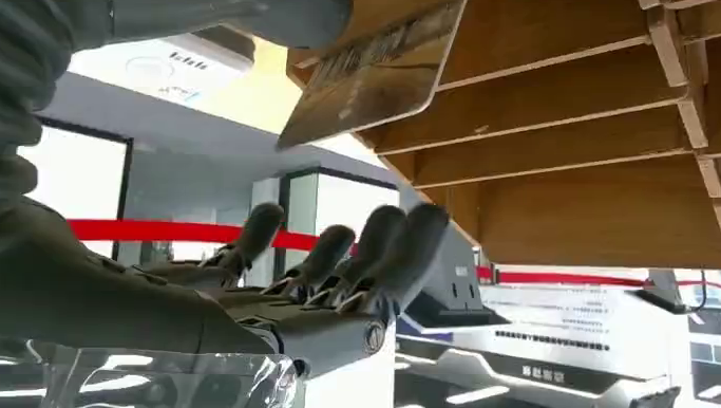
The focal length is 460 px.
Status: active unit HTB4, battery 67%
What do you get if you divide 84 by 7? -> 84 divided by 7 is 12.
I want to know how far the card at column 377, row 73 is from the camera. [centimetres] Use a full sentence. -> The card at column 377, row 73 has a depth from the camera of 11.7 cm.
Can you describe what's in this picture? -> A black robotic hand is open near a thin card, with a brown wooden rack overhead and a bright room with red bands behind it.
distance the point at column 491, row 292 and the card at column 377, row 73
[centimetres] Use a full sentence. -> The vector from the point at column 491, row 292 to the card at column 377, row 73 has a length of 532.3 cm.
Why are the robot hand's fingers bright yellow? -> The fingers aren't yellow; they are black or dark grey.
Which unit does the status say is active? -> The active unit is HTB4.
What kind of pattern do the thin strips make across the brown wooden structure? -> Rows of divided compartments
